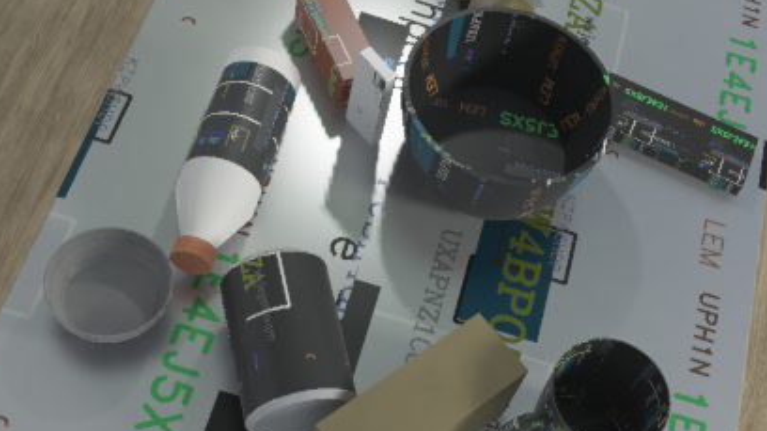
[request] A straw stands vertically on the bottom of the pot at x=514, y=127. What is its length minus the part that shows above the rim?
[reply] 7 centimeters
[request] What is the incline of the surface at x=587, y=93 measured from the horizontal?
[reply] 80°
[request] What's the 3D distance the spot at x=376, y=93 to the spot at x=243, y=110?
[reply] 10 centimeters
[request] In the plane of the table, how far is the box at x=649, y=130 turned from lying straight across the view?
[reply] 24°
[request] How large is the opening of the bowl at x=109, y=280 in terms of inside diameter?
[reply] 8 centimeters
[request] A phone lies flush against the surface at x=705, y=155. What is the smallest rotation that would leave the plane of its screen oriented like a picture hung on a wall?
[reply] 89°
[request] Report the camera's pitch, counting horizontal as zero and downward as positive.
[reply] 58°
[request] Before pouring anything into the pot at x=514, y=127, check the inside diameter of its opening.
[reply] 15 centimeters
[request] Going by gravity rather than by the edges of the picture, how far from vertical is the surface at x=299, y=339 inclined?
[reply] 86°
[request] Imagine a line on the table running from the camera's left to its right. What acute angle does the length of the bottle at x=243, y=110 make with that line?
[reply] 76°
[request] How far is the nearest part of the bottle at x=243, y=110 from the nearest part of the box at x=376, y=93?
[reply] 4 centimeters
